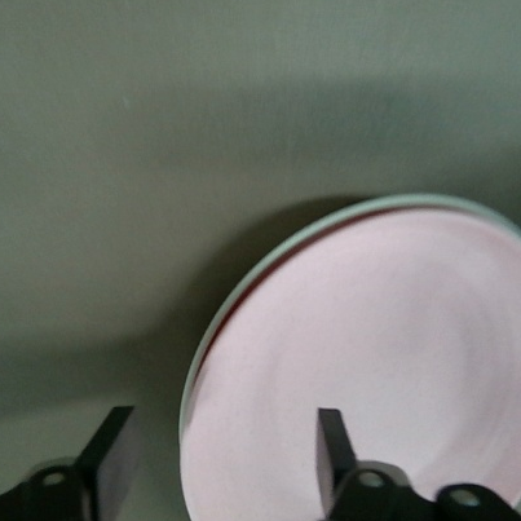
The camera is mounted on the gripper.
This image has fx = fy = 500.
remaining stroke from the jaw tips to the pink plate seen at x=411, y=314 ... 2.9 inches
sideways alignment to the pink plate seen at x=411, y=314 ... right by 3.3 inches
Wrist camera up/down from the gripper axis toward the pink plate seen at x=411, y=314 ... up
